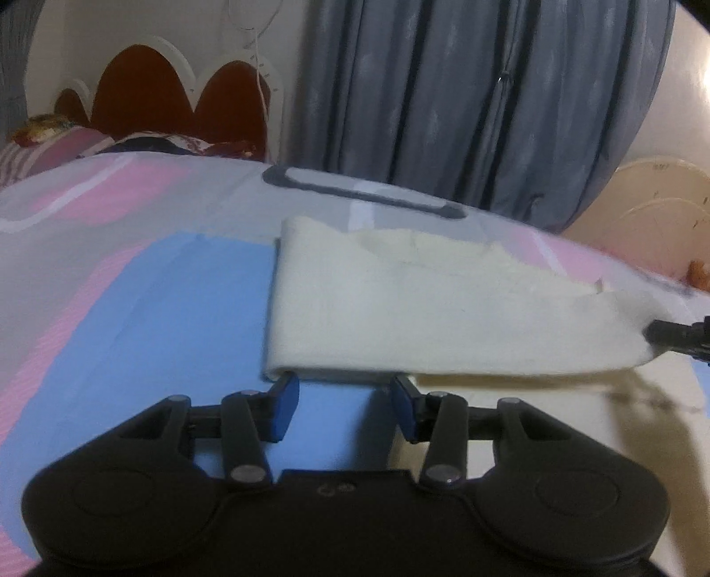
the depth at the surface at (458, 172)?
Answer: The surface at (458, 172) sits about 113.0 cm away.
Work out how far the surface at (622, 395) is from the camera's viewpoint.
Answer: Its depth is about 17.8 cm.
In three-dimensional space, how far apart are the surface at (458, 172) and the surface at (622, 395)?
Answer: The distance is about 113.0 cm.
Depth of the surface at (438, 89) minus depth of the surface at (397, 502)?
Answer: The surface at (438, 89) sits 87.1 cm further back.
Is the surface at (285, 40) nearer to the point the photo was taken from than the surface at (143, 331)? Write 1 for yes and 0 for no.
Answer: 0
